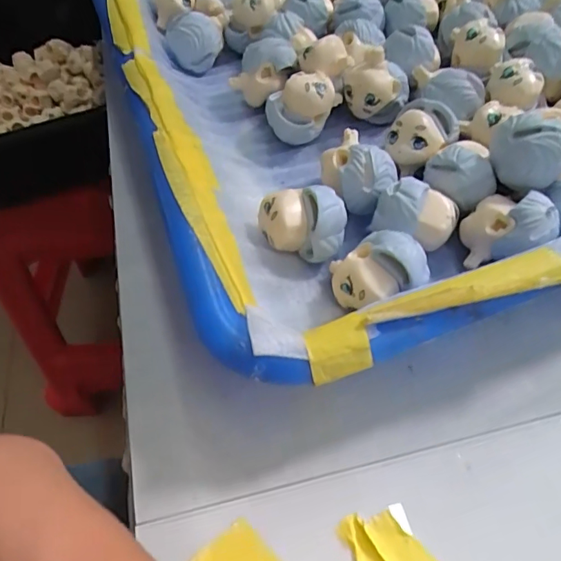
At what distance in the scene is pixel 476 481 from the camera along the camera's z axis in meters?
0.131

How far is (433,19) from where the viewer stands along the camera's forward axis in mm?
230

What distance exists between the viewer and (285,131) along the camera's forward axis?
0.194 m

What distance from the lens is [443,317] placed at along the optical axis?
12.6cm

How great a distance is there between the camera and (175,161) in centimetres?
16.2

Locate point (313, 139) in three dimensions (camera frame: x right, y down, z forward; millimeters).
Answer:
(13, -57, 201)

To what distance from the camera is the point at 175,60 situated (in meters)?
0.231

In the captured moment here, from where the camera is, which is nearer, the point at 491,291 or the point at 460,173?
the point at 491,291

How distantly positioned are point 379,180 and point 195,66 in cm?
11.6

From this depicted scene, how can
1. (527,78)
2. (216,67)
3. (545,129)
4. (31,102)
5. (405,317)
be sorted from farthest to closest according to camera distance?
(31,102) > (216,67) > (527,78) > (545,129) > (405,317)

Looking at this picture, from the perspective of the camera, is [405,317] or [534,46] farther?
[534,46]

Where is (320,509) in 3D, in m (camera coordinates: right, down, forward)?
(0.010, 0.058, 0.128)

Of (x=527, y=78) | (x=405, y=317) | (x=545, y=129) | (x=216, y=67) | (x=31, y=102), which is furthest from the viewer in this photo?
(x=31, y=102)

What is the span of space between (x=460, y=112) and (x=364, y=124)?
0.038m

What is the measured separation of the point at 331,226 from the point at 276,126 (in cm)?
6.4

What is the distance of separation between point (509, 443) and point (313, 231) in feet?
0.265

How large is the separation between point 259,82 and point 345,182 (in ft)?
0.228

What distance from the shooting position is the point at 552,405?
14.4 centimetres

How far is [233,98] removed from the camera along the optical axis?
0.221 meters

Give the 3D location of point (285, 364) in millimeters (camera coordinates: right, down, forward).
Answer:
(1, 20, 119)

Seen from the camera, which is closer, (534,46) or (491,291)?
(491,291)

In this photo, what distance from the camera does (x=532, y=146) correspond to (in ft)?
0.505

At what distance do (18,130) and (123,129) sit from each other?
36.2cm
